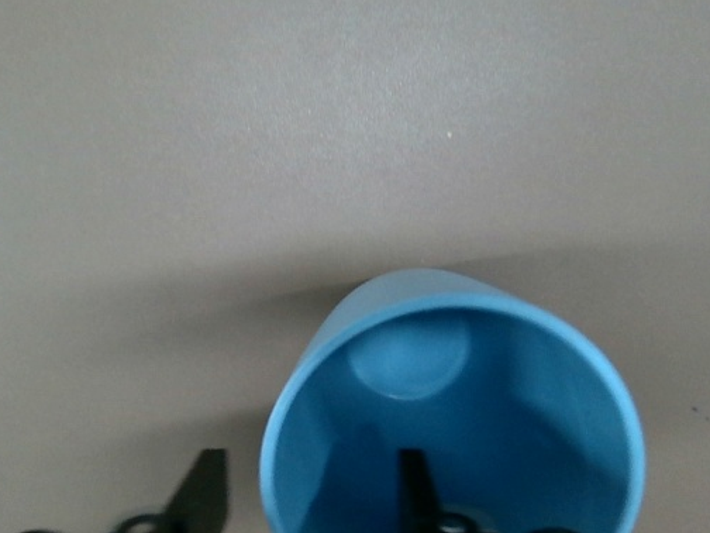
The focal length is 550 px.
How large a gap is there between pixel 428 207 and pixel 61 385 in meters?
0.16

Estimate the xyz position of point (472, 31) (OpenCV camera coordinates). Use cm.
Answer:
(4.0, -8.0, 18.7)

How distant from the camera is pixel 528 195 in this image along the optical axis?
7.76 inches

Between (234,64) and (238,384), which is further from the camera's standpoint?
(238,384)

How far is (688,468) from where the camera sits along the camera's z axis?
8.55 inches

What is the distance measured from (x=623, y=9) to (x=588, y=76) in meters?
0.02

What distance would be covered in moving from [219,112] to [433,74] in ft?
0.25

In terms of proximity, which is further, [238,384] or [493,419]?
[238,384]

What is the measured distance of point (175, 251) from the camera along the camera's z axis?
0.20 m

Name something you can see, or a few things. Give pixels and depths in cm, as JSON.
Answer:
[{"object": "cup", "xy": [454, 391], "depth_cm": 19.9}]

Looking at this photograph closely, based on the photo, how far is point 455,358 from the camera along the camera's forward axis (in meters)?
0.20

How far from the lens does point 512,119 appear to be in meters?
0.19

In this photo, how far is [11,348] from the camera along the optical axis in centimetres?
20.6

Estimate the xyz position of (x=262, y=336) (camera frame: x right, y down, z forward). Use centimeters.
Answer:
(-3.5, 2.6, 20.6)

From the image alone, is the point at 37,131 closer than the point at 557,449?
No

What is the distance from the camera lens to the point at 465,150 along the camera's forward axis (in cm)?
19.4

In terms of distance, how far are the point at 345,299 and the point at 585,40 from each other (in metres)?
0.12

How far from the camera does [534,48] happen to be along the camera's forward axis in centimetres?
18.8
